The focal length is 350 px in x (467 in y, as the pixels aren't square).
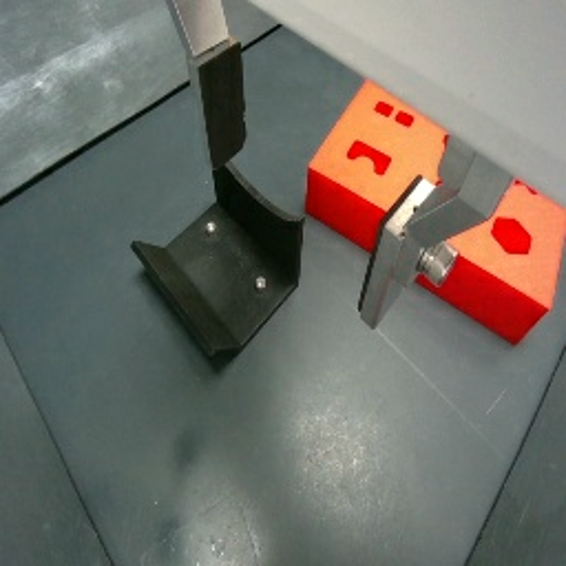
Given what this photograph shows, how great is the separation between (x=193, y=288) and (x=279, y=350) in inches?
3.65

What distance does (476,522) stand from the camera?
0.835ft

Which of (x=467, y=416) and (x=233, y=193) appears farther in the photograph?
(x=233, y=193)

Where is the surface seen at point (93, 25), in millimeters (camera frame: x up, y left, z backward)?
(242, 229, -428)

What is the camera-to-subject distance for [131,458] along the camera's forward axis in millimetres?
272

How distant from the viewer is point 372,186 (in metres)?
0.335

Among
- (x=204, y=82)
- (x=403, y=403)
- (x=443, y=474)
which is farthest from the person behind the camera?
(x=403, y=403)

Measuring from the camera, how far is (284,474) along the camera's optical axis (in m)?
0.269

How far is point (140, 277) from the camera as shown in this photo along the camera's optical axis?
1.138 feet

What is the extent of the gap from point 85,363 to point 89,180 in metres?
0.184

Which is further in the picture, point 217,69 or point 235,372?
point 235,372

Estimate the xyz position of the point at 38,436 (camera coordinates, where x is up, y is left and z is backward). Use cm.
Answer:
(-8.9, 18.3, -26.3)

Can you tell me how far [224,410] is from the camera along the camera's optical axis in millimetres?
290

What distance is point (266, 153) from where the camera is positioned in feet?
1.406

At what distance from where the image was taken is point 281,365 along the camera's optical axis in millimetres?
308

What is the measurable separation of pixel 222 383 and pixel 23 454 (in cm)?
14.9

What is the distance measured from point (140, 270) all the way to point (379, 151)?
0.263 meters

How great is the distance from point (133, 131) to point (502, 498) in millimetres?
484

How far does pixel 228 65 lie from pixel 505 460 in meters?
0.298

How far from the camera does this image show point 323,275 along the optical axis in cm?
35.0

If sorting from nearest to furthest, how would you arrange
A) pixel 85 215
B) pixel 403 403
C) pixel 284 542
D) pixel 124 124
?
pixel 284 542
pixel 403 403
pixel 85 215
pixel 124 124

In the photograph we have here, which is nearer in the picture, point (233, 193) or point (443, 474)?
point (443, 474)

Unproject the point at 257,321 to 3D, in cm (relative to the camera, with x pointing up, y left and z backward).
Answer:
(-2.7, 1.8, -32.0)
